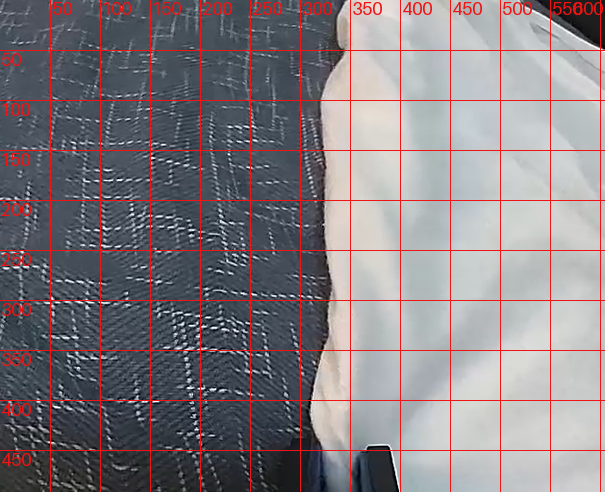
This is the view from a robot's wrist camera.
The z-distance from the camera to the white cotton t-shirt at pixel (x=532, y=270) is 6.5 inches.
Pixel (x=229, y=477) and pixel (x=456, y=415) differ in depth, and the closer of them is pixel (x=229, y=477).
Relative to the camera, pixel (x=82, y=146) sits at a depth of 5.6 inches.
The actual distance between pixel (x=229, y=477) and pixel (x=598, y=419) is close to 4.1 inches.
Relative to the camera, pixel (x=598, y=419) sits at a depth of 5.6 inches.
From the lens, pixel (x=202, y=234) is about 5.5 inches away.
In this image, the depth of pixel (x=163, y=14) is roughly 7.3 inches.
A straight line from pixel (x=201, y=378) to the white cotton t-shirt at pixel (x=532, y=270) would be 4.1 inches long.
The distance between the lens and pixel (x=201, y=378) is 4.6 inches.
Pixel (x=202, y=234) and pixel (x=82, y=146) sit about 1.6 inches from each other.
